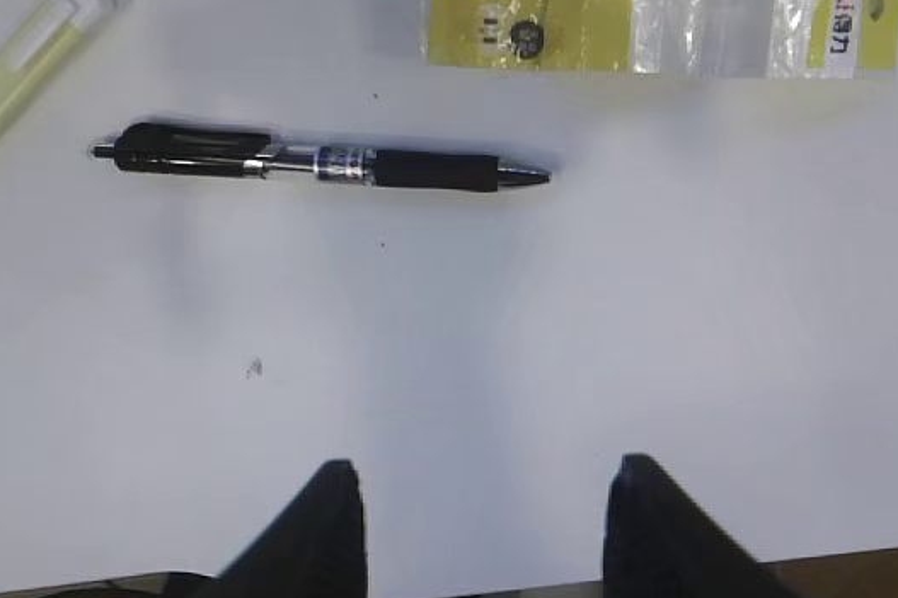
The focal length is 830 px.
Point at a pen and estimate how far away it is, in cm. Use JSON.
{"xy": [149, 147], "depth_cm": 26.5}
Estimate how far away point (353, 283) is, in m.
0.28
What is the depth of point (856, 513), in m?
0.28
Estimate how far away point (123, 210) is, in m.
0.28
